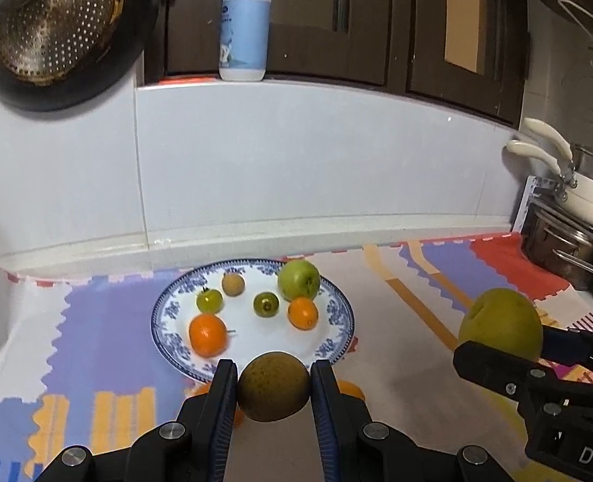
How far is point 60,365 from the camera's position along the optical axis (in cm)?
25.4

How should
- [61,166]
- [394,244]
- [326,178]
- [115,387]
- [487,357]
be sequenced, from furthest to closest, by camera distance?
[394,244] > [326,178] > [61,166] > [115,387] > [487,357]

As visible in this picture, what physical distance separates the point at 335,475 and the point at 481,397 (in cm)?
28.8

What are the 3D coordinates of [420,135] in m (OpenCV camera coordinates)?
(0.192, -0.167, 0.473)

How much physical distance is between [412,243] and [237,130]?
1.096 ft

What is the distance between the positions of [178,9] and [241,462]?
1.673 ft

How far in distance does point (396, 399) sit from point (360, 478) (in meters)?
0.237

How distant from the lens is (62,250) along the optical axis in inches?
14.18

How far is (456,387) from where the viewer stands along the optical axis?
11.00 inches

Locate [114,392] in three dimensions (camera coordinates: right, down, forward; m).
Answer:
(-0.162, 0.131, 0.240)

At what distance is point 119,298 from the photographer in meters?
0.358

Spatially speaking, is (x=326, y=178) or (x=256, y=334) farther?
(x=326, y=178)

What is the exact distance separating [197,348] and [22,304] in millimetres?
259

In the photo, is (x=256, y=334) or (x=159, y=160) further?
(x=159, y=160)

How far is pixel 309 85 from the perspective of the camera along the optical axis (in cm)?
39.9

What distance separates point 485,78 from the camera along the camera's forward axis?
0.541m

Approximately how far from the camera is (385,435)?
0.069 m

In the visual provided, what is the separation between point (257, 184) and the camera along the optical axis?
0.426 metres

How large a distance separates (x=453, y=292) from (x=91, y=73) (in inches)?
21.02

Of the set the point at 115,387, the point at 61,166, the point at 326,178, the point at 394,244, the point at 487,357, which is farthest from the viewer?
the point at 394,244

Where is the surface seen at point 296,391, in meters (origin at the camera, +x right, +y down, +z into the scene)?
(0.000, 0.050, 0.103)

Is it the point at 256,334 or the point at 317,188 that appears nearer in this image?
the point at 256,334

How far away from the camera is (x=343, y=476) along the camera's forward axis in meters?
0.061
